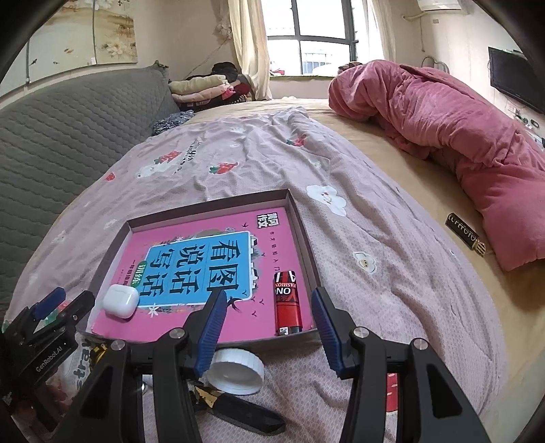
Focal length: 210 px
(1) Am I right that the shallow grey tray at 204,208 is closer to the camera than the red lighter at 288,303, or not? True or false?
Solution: False.
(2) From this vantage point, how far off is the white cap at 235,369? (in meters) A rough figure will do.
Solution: Maybe 0.14 meters.
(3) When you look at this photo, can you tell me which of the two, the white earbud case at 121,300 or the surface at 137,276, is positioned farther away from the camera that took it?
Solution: My answer is the surface at 137,276.
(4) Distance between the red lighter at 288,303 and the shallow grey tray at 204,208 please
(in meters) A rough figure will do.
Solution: It's about 0.21 meters.
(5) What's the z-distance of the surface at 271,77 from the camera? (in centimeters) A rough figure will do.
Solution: It's 216 centimeters away.
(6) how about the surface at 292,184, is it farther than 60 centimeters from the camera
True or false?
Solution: False.
